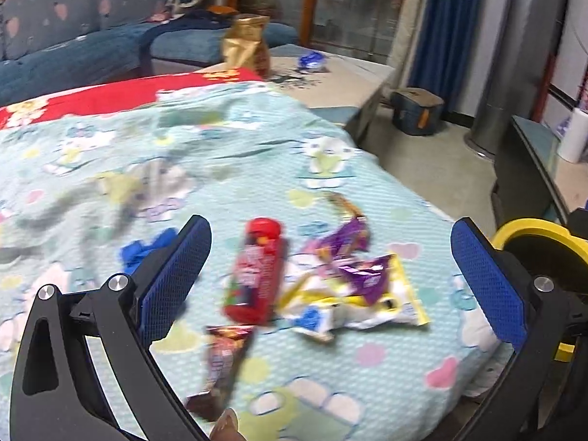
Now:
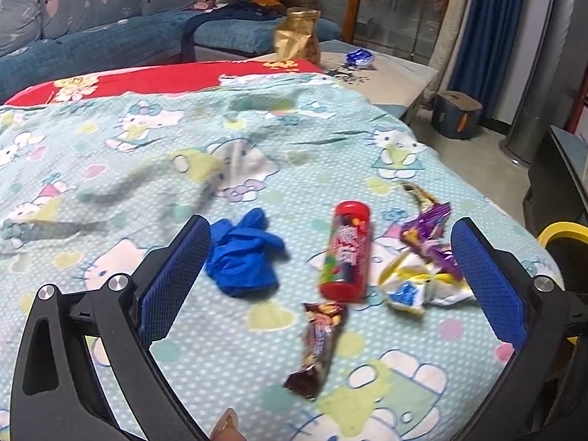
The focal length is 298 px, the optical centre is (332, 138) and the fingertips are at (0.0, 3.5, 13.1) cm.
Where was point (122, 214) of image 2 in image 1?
[53, 238]
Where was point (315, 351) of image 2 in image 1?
[212, 376]
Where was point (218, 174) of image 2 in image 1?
[136, 195]
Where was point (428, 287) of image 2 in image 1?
[338, 311]
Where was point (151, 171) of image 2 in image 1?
[76, 195]
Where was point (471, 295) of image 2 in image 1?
[393, 317]
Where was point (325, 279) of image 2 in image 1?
[226, 302]
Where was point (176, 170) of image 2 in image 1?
[99, 192]
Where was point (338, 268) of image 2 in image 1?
[237, 291]
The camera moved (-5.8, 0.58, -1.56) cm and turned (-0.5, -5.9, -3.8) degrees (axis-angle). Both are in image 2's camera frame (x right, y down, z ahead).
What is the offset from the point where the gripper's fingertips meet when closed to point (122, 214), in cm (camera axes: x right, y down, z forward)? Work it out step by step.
Same point in image 1: (53, 238)
Lens distortion: too large to triangulate
Estimated depth ≈ 22.0 cm
Right of the camera ≈ -19.5 cm
Down from the camera ≈ 7.1 cm
Offset = (right, down, depth) − fingertips = (-19.5, 7.1, 22.0) − (0.0, 3.5, 13.1) = (-19.5, 3.6, 8.9) cm
Between the fingers? no
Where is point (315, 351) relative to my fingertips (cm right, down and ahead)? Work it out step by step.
Same point in image 1: (212, 376)
Lens distortion: too large to triangulate
Estimated depth ≈ 15.0 cm
Right of the camera ≈ -1.0 cm
Down from the camera ≈ 13.2 cm
Offset = (right, down, depth) − fingertips = (-1.0, 13.2, 15.0) − (0.0, 3.5, 13.1) = (-1.0, 9.7, 1.9) cm
Between the fingers? no
